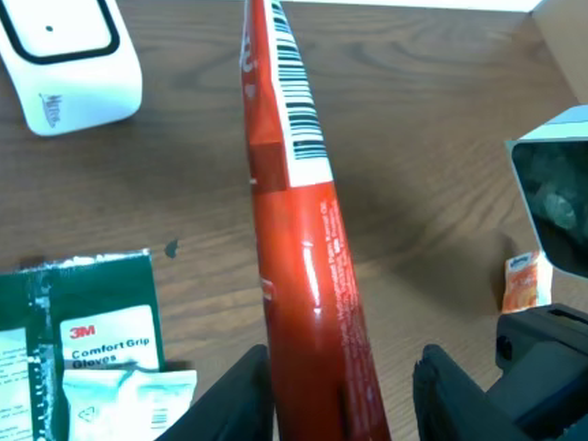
If the photo were cut vertically halfway between the packet @ (324, 374) and the green package @ (19, 326), would the packet @ (324, 374) be on the right or left piece?
right

Suppose the packet @ (324, 374) and the green package @ (19, 326) were shifted, keeping their distances from the camera, so it looked straight through both. Which would be in front, the packet @ (324, 374) or the green package @ (19, 326)?
the packet

If the arms must not cross, with one working from the image's left and the other from its right, which object goes to the left arm, the green package @ (19, 326) or the packet @ (324, 374)?
the green package

If someone denied that the packet @ (324, 374) is nearer the camera than the green package @ (19, 326), would they be right or wrong?
wrong

